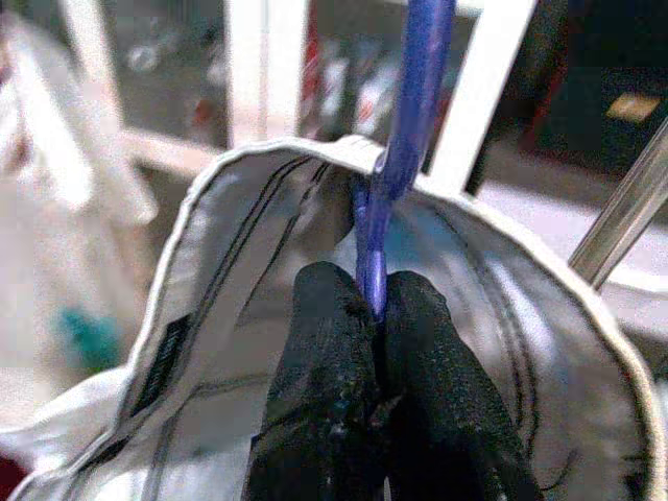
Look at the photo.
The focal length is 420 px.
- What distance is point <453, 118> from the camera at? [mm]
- 622 millimeters
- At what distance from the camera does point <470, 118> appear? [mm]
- 613 millimeters
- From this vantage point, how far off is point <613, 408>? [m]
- 0.077 meters
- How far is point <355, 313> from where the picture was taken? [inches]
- 2.8 inches
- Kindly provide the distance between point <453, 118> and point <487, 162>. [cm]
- 9.3 centimeters
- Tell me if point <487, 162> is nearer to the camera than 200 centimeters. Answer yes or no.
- Yes
